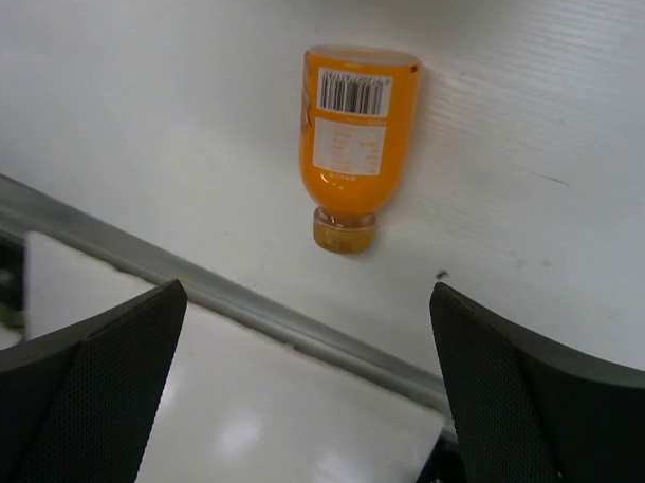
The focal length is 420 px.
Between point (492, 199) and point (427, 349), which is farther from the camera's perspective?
point (427, 349)

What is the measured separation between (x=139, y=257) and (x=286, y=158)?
6.59 inches

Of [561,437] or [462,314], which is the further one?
[462,314]

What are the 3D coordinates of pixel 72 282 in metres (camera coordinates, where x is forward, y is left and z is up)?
(0.389, 0.237, -0.039)

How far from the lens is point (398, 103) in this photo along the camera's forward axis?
0.207 m

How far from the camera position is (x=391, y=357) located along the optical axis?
0.306 meters

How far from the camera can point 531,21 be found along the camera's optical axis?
22.9 centimetres

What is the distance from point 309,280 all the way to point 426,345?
0.097 meters

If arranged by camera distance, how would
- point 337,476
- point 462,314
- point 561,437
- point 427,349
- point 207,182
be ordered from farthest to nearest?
1. point 337,476
2. point 207,182
3. point 427,349
4. point 462,314
5. point 561,437

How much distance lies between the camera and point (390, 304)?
0.296m

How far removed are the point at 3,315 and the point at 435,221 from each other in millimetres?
456

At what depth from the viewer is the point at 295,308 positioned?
0.322 metres

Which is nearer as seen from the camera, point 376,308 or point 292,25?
point 292,25

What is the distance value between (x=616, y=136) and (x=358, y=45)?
158 millimetres

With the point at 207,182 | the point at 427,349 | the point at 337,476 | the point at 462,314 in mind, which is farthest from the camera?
the point at 337,476

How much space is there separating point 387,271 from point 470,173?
85mm

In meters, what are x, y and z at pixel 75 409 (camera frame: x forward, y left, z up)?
(0.085, 0.052, -0.035)

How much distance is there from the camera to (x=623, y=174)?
9.15 inches

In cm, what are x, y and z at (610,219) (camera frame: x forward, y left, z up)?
(24.0, -16.9, 1.3)

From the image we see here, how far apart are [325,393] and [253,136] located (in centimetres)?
20.5

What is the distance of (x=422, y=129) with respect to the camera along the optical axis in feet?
0.857

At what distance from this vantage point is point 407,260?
0.933ft

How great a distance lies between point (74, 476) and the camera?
0.280ft
